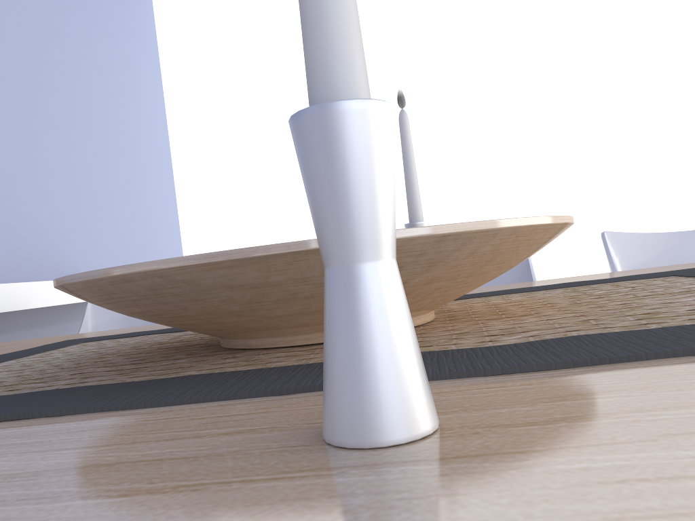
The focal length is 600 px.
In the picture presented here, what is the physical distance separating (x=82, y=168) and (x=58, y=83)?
1.11ft

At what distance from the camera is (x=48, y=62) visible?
233 cm

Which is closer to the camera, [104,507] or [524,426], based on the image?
[104,507]

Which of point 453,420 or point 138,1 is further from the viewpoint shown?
point 138,1

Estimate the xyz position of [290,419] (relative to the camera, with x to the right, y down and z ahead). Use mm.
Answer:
(-26, 71, 269)

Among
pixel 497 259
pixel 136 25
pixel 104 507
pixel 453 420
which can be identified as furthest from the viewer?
pixel 136 25

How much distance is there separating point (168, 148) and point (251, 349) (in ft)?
9.86

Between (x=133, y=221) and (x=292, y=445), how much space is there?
280cm

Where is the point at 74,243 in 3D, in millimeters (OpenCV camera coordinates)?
(-1068, -68, 2359)

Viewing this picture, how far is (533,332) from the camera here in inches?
16.9

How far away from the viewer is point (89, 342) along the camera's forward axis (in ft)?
2.87

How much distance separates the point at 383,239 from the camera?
22cm

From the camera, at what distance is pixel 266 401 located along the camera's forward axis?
31 centimetres

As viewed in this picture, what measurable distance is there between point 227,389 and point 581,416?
202 millimetres

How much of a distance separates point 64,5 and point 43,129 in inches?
24.3

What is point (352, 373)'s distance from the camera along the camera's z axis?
8.5 inches

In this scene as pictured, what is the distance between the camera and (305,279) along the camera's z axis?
15.8 inches

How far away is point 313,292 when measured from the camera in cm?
42

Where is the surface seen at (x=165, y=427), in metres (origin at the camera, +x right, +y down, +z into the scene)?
(-0.09, 0.08, 0.28)

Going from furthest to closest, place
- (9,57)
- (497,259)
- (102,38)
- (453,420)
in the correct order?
1. (102,38)
2. (9,57)
3. (497,259)
4. (453,420)

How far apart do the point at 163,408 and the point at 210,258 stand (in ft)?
0.32

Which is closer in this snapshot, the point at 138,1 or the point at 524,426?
the point at 524,426

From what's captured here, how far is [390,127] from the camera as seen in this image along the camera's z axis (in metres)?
0.22
